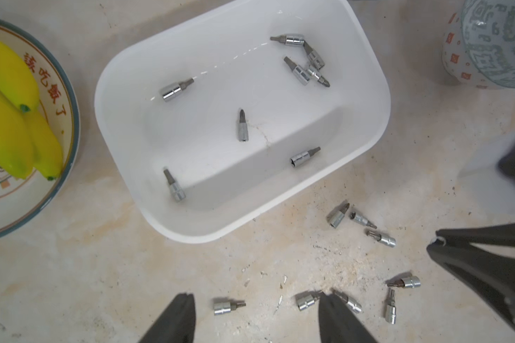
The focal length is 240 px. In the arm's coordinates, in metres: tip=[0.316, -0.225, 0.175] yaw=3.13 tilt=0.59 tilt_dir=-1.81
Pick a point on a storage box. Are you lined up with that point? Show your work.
Storage box: at (116, 104)
Where the gripper would land: (225, 228)
Error right in the image: about -0.099 m
Error up in the image: about 0.110 m
Image right, in the arm's axes = (cos(yaw), sin(yaw)) = (cos(3.13), sin(3.13)) = (-1.000, 0.012)
Image up, in the arm's axes = (-sin(yaw), cos(yaw)) = (-0.012, -1.000)
Move = error right * image right + error up * image up = -0.099 * (-1.000, 0.012) + 0.110 * (-0.012, -1.000) = (0.098, -0.111) m
New position = tip + move = (0.316, -0.225) + (0.098, -0.111) = (0.414, -0.336) m
Distance to move = sqrt(0.098^2 + (-0.111)^2) = 0.148 m
Lined up (within 0.02 m)? 0.148 >= 0.02, so no
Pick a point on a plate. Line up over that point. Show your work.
Plate: at (51, 90)
Where the gripper would land: (225, 228)
Error right in the image: about -0.172 m
Error up in the image: about 0.131 m
Image right, in the arm's axes = (cos(yaw), sin(yaw)) = (cos(3.13), sin(3.13)) = (-1.000, 0.012)
Image up, in the arm's axes = (-sin(yaw), cos(yaw)) = (-0.012, -1.000)
Move = error right * image right + error up * image up = -0.172 * (-1.000, 0.012) + 0.131 * (-0.012, -1.000) = (0.170, -0.133) m
New position = tip + move = (0.316, -0.225) + (0.170, -0.133) = (0.486, -0.358) m
Distance to move = sqrt(0.170^2 + (-0.133)^2) = 0.216 m
Already lined up (within 0.02 m)? 0.216 >= 0.02, so no
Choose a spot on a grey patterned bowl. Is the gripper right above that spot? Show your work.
Grey patterned bowl: at (510, 27)
Where the gripper would land: (225, 228)
Error right in the image: about 0.331 m
Error up in the image: about 0.215 m
Image right, in the arm's axes = (cos(yaw), sin(yaw)) = (cos(3.13), sin(3.13)) = (-1.000, 0.012)
Image up, in the arm's axes = (-sin(yaw), cos(yaw)) = (-0.012, -1.000)
Move = error right * image right + error up * image up = 0.331 * (-1.000, 0.012) + 0.215 * (-0.012, -1.000) = (-0.334, -0.211) m
New position = tip + move = (0.316, -0.225) + (-0.334, -0.211) = (-0.018, -0.436) m
Distance to move = sqrt((-0.334)^2 + (-0.211)^2) = 0.395 m
Lined up (within 0.02 m)? 0.395 >= 0.02, so no
